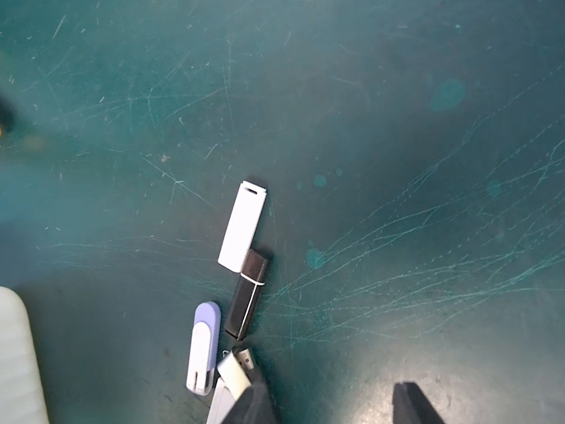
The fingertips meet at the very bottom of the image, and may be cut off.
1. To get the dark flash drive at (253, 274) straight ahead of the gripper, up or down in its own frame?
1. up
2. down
2.
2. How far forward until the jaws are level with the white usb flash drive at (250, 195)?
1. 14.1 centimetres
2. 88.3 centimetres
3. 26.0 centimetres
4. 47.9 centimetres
1.
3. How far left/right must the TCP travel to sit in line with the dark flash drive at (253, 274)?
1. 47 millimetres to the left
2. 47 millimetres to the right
1.
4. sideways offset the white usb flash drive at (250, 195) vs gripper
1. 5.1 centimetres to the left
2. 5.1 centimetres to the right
1.
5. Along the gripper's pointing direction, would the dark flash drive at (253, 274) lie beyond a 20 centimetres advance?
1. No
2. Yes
1.
